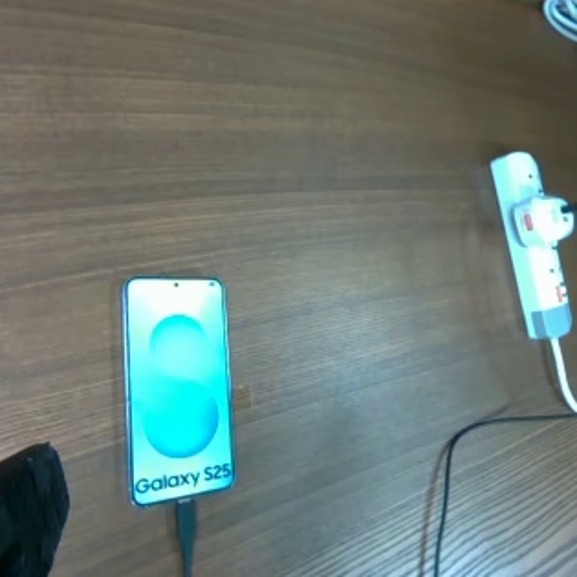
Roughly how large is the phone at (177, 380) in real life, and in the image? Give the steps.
Physical size ≈ 14.4 cm
Edge pixels: (174, 277), (182, 497)
Size in the image = √((182 − 174)² + (497 − 277)²) = 220 px
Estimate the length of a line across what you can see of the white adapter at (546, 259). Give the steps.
Physical size ≈ 20.2 cm
Edge pixels: (522, 152), (563, 334)
Size in the image = √((563 − 522)² + (334 − 152)²) = 187 px
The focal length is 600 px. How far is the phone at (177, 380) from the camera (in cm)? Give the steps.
Depth = focal length × physical size / size in the image = 600 × 14.4 / 220 = 39.3 cm
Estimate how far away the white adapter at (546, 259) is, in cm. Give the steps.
Depth = focal length × physical size / size in the image = 600 × 20.2 / 187 = 64.8 cm
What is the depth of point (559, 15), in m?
0.78
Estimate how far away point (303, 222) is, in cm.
48.8
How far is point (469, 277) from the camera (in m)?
0.60
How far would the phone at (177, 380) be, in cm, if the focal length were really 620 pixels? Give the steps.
Depth = focal length × physical size / size in the image = 620 × 14.4 / 220 = 40.6 cm
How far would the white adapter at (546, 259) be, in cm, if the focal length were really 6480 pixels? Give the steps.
Depth = focal length × physical size / size in the image = 6480 × 20.2 / 187 = 700.0 cm
